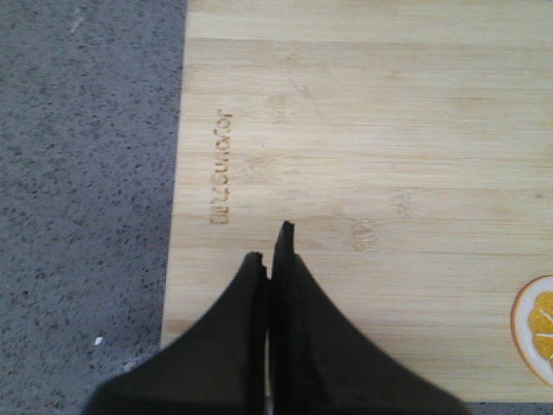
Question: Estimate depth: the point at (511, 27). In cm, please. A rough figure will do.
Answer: Approximately 27 cm.

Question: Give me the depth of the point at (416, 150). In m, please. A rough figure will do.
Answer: Approximately 0.25 m.

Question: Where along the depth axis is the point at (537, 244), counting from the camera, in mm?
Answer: Approximately 232 mm.

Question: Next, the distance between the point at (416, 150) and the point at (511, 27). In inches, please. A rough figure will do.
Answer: Approximately 4 in.

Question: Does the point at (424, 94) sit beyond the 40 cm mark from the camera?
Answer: Nope.

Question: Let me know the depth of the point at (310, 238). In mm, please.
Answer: Approximately 231 mm.

